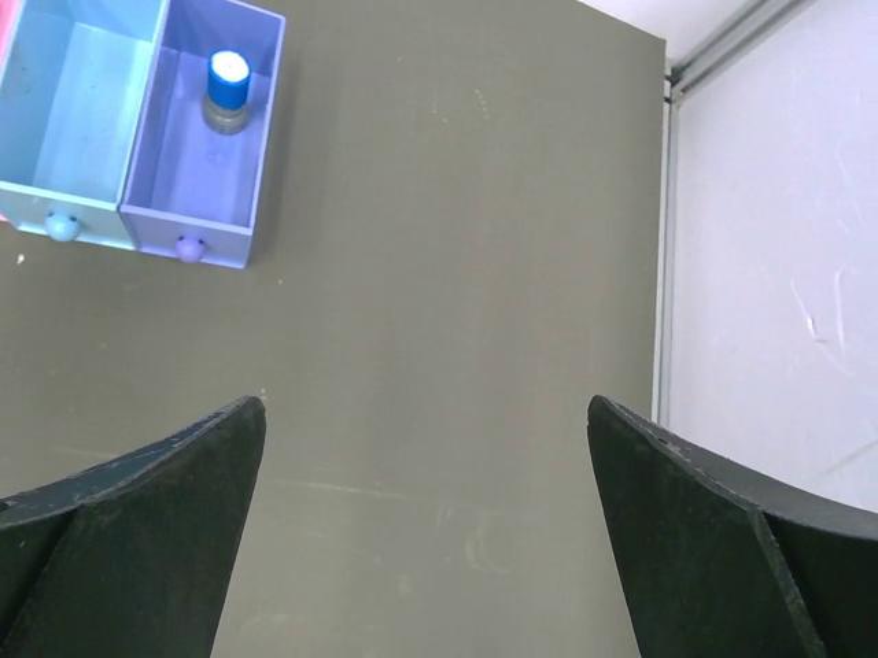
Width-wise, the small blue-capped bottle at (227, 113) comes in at 1.1 inches.
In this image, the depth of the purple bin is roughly 15.6 inches.
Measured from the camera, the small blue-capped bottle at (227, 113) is 15.3 inches away.
